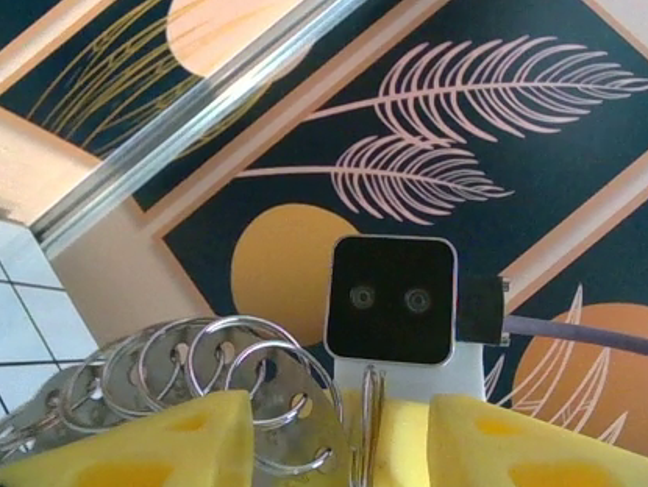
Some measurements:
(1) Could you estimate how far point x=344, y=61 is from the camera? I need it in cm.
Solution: 80 centimeters
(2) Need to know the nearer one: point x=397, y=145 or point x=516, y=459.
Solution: point x=516, y=459
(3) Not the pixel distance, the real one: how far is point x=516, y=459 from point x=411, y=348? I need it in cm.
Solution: 13 centimeters
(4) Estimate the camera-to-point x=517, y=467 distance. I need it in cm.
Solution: 7 centimeters
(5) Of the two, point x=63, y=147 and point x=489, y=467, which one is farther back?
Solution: point x=63, y=147
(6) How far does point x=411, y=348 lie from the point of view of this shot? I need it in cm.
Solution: 20 centimeters
